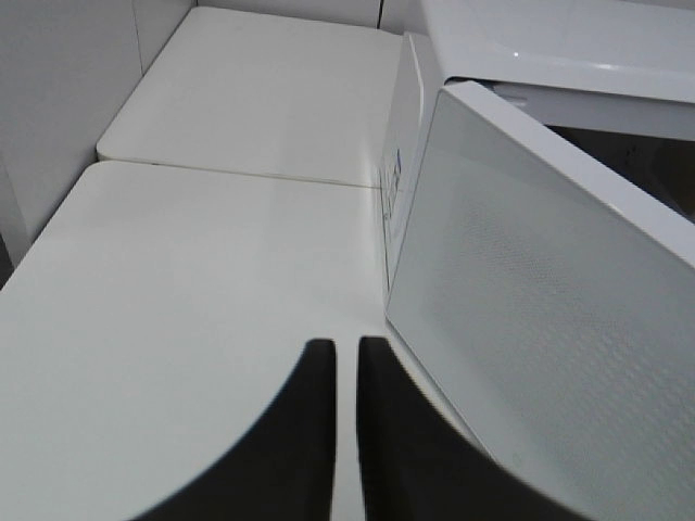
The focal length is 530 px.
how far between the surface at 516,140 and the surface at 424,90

Approximately 15.1cm.

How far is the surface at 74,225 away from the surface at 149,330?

Approximately 17.9cm.

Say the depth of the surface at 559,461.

Close to 35.3cm.

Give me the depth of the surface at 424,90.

Looks like 45.4cm.

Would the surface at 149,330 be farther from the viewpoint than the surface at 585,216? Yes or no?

Yes

